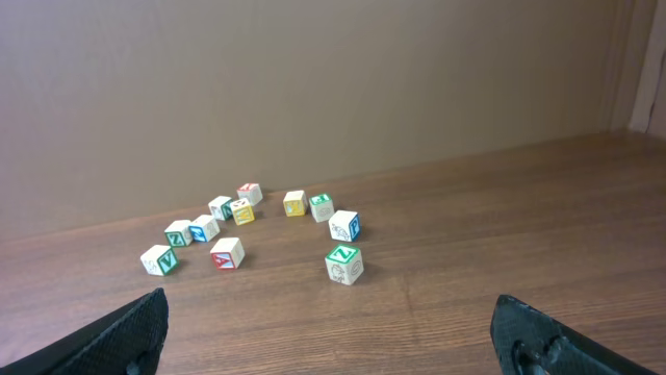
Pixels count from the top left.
Input: 9 cm of clearance, enough for the pale cube at (x=343, y=258)?
(1) Yes
(2) No
Output: 1
Input: For this image, determine the depth of the pale cube at (x=343, y=258).
(1) 24.6 cm
(2) 16.2 cm
(3) 37.4 cm
Output: 3
